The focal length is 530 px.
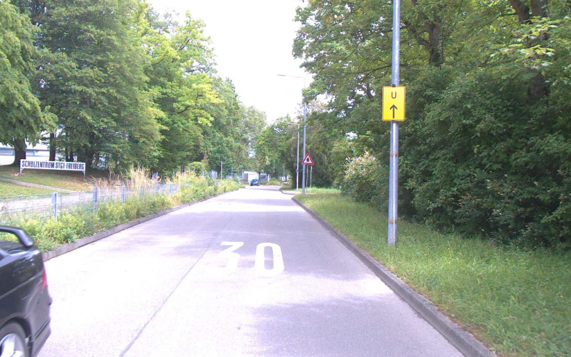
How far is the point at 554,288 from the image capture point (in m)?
5.90

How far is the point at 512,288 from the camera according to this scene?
559 cm

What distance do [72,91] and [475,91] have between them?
30200 millimetres

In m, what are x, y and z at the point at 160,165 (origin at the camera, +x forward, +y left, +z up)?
(52.53, 12.48, 1.23)

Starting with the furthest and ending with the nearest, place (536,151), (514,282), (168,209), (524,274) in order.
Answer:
(168,209) > (536,151) > (524,274) > (514,282)

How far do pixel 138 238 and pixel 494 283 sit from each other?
28.4 feet

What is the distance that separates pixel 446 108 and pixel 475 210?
6.41 feet

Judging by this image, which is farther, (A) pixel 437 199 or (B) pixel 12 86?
(B) pixel 12 86

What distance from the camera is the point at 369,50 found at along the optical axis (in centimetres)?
1709

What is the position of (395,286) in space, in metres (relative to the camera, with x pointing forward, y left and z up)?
(7.30, -1.52, -1.42)

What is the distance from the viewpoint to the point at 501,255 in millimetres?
7486

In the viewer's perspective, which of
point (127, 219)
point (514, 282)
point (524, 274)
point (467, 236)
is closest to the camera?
point (514, 282)

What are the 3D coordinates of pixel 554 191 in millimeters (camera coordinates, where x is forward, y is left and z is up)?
(8442, -4324, -192)

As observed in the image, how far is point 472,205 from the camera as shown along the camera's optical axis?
9.64m

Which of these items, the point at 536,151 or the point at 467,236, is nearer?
the point at 536,151

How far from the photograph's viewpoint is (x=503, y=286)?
19.3ft

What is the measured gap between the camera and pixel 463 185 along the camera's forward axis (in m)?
9.85

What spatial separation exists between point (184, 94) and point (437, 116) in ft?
137

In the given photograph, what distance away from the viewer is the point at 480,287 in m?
5.78

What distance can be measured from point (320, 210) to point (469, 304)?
547 inches

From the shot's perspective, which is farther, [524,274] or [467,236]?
[467,236]

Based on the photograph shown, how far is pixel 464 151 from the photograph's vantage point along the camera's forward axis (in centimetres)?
1043

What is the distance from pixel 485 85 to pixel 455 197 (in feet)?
7.26
